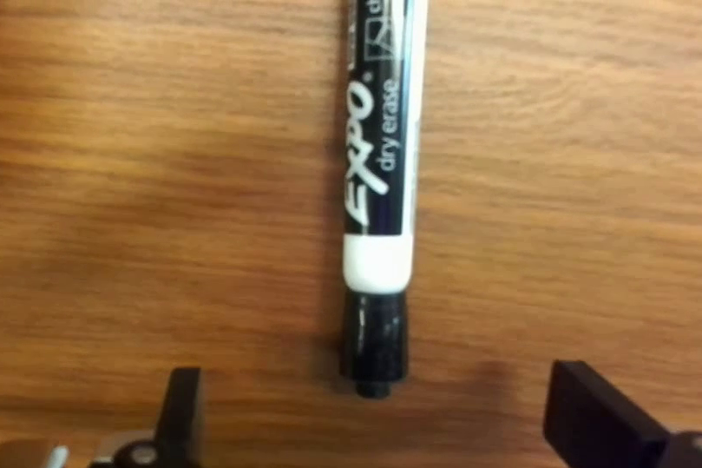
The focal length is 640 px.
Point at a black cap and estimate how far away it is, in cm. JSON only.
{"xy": [373, 346], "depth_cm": 16.9}
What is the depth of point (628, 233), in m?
0.174
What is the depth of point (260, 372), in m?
0.184
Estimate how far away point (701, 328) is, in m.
0.180
